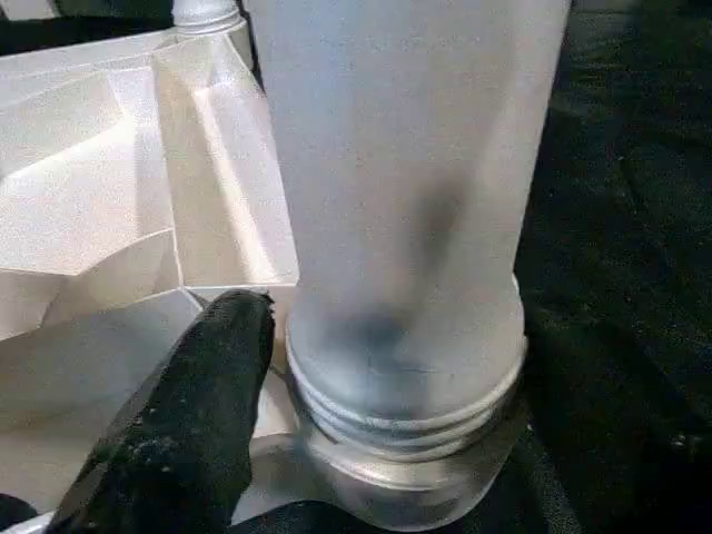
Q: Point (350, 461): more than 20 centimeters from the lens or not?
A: No.
